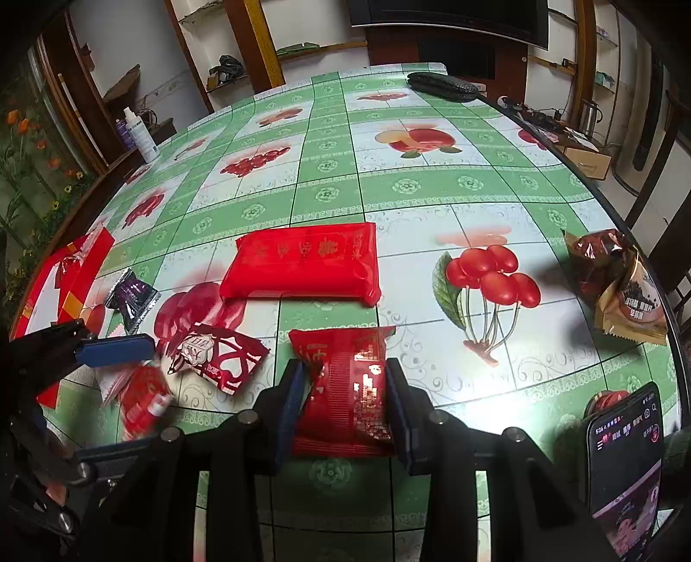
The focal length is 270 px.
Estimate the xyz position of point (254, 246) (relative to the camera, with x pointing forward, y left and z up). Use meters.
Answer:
(0.173, 0.060, 0.035)

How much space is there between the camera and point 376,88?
1.350 feet

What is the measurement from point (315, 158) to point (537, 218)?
0.744 ft

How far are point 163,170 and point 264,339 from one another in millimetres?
474

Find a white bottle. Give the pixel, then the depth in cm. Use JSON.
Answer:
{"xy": [142, 136], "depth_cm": 42.2}

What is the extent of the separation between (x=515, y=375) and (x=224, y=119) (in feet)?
2.236

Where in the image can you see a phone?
[626, 467]

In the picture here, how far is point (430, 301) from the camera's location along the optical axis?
0.145m

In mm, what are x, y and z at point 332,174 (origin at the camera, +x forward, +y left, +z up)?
(234, 8, 117)

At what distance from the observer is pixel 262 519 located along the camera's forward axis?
0.095 meters

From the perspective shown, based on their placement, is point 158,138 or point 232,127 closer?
point 232,127

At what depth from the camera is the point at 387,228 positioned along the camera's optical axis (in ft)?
0.597

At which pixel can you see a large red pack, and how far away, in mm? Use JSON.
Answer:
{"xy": [304, 261], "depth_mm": 156}

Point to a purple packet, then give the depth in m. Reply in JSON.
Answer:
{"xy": [132, 294], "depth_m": 0.182}

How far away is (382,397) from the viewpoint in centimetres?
9.9

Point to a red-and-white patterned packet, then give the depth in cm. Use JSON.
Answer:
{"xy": [217, 352], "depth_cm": 12.4}

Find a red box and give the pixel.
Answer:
[64,276]

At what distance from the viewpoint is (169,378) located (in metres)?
0.147

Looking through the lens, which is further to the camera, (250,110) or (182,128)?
(182,128)

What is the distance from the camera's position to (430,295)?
148 mm

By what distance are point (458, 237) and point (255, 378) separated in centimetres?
15.8

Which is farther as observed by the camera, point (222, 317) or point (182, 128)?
point (182, 128)

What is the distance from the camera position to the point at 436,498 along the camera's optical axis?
0.046 metres
